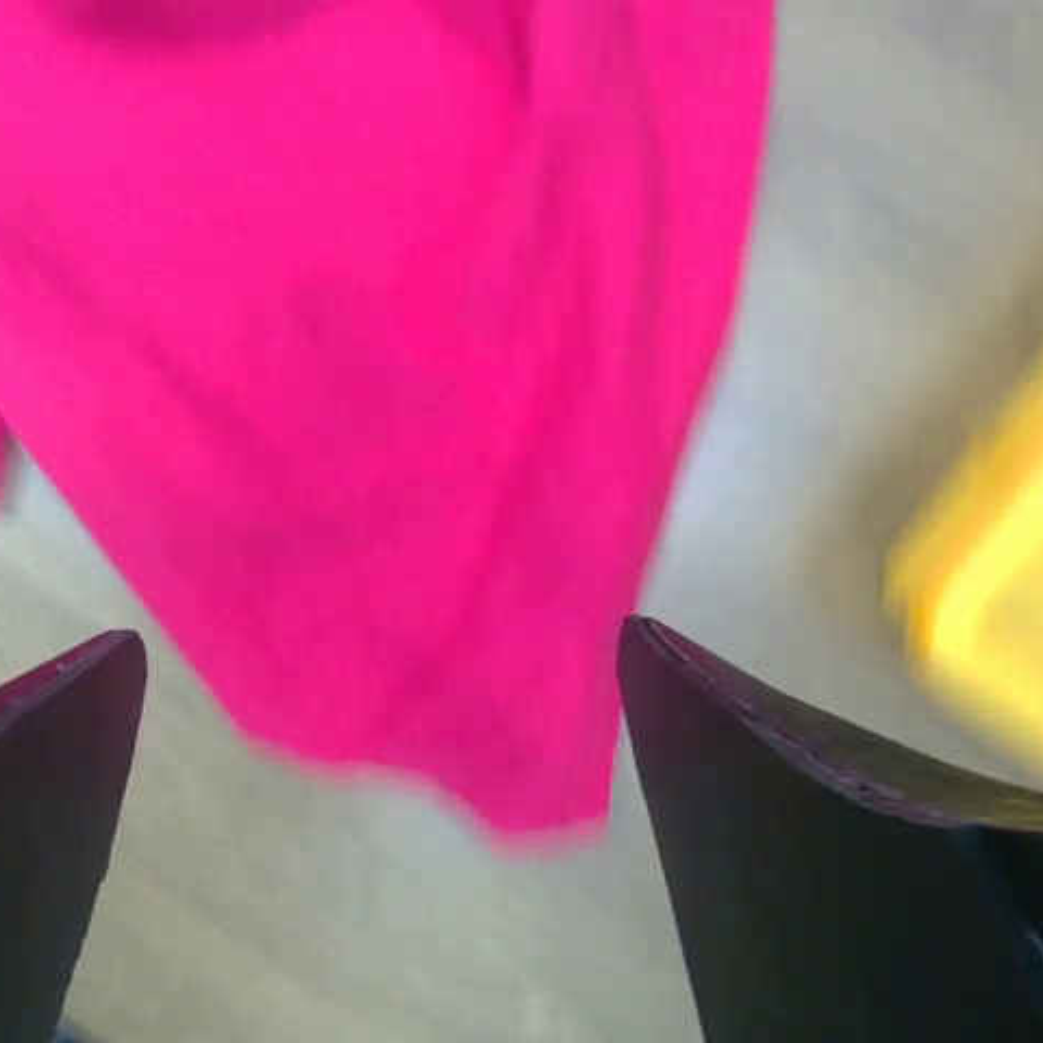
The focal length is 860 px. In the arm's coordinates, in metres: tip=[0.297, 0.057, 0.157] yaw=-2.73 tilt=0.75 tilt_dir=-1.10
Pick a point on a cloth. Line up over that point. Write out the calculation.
Cloth: at (340, 294)
Spot straight below the gripper: (419, 535)
Offset right in the image ≈ -0.024 m
Offset up in the image ≈ 0.077 m
Image right, in the arm's axes = (cos(yaw), sin(yaw)) = (cos(-2.73), sin(-2.73)) = (-0.916, -0.400)
Image up, in the arm's axes = (-sin(yaw), cos(yaw)) = (0.400, -0.916)
Move = offset right × image right + offset up × image up = -0.024 × (-0.916, -0.400) + 0.077 × (0.400, -0.916) = (0.053, -0.061) m
Target = tip + move = (0.297, 0.057) + (0.053, -0.061) = (0.350, -0.004) m
Length of the move = √(0.053² + (-0.061)²) = 0.081 m
Already lined up (within 0.02 m)? 0.081 ≥ 0.02, so no
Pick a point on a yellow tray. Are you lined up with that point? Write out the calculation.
Yellow tray: at (996, 570)
Spot straight below the gripper: (419, 535)
Offset right in the image ≈ 0.154 m
Offset up in the image ≈ -0.004 m
Image right, in the arm's axes = (cos(yaw), sin(yaw)) = (cos(-2.73), sin(-2.73)) = (-0.916, -0.400)
Image up, in the arm's axes = (-sin(yaw), cos(yaw)) = (0.400, -0.916)
Move = offset right × image right + offset up × image up = 0.154 × (-0.916, -0.400) + (-0.004) × (0.400, -0.916) = (-0.143, -0.058) m
Target = tip + move = (0.297, 0.057) + (-0.143, -0.058) = (0.154, -0.001) m
Length of the move = √((-0.143)² + (-0.058)²) = 0.154 m
Lined up (within 0.02 m)? 0.154 ≥ 0.02, so no
